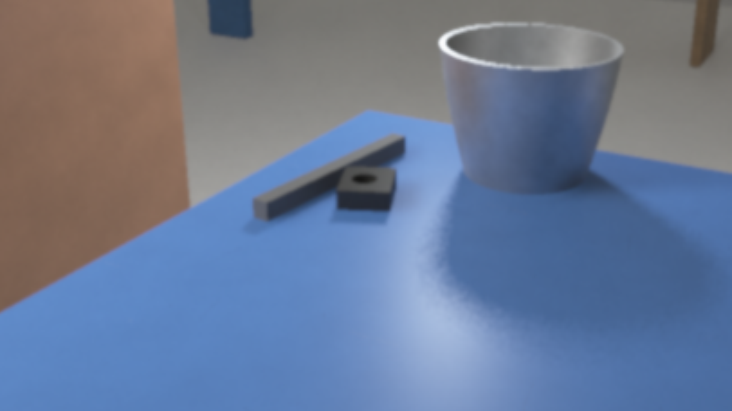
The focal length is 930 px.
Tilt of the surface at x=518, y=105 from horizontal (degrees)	81°
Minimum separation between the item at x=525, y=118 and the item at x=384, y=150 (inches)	2.9 inches
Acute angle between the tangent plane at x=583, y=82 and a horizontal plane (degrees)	83°
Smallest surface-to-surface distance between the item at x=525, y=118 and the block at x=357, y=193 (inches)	3.2 inches
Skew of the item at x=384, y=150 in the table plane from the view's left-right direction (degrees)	53°
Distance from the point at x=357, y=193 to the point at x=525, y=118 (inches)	7.8 inches
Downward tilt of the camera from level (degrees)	24°
